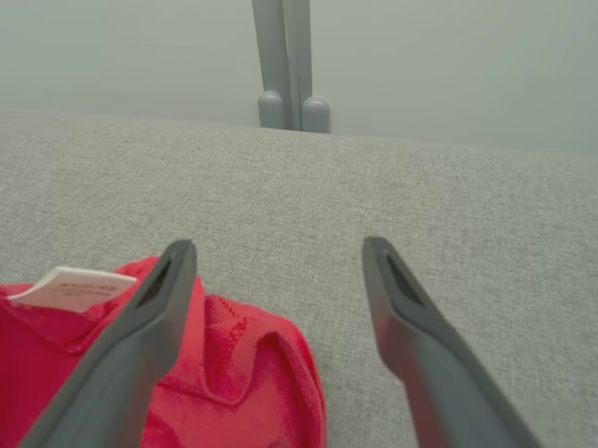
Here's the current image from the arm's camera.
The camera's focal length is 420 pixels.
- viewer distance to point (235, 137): 12.1 inches
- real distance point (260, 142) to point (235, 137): 0.8 inches
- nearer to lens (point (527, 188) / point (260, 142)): point (527, 188)
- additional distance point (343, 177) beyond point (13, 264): 2.0 inches
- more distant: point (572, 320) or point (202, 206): point (202, 206)
